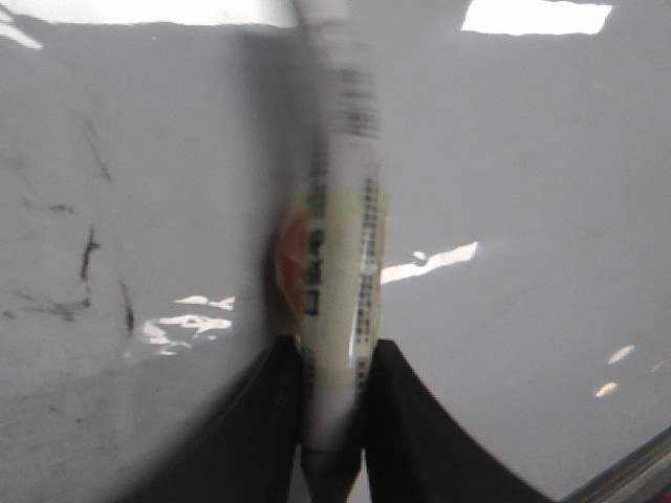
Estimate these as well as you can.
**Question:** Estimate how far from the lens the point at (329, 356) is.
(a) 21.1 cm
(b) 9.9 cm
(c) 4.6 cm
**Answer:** b

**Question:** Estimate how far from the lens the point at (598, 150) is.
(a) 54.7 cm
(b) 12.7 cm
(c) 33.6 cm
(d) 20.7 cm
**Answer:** d

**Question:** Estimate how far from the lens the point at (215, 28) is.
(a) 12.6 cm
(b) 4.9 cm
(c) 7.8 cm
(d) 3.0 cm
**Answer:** a

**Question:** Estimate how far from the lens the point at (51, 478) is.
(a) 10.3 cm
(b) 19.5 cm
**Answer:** a

